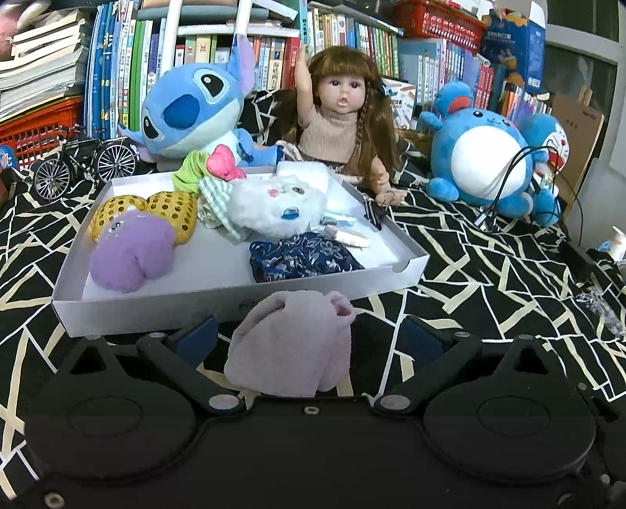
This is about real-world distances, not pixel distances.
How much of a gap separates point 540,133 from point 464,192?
0.26 m

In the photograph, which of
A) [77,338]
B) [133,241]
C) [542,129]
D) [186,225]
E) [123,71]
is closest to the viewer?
[77,338]

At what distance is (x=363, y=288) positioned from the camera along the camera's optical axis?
0.753 ft

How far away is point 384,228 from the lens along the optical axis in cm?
30.7

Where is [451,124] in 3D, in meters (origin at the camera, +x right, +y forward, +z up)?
(0.253, 0.449, 0.221)

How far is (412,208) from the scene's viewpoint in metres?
0.42

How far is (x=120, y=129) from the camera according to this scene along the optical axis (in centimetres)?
34.9

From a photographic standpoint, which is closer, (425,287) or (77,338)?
(77,338)

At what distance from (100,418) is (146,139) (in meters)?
0.38

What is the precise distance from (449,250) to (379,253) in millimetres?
109

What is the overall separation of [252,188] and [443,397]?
20.7 cm

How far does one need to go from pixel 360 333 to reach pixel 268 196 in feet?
0.42

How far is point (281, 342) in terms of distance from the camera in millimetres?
126

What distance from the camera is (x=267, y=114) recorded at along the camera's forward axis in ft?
1.45

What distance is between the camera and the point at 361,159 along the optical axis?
1.396ft

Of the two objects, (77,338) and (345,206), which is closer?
(77,338)

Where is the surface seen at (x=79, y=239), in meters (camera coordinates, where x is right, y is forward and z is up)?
(-0.202, 0.196, 0.006)

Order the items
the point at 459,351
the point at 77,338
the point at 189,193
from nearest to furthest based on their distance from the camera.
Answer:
the point at 459,351 < the point at 77,338 < the point at 189,193

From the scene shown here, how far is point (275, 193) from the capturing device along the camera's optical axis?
0.23m

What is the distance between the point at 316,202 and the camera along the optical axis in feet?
0.82

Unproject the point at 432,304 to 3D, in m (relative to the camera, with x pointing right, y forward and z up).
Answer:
(0.110, 0.245, -0.052)

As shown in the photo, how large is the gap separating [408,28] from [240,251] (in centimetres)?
63.8

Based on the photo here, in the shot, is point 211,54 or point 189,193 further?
point 211,54
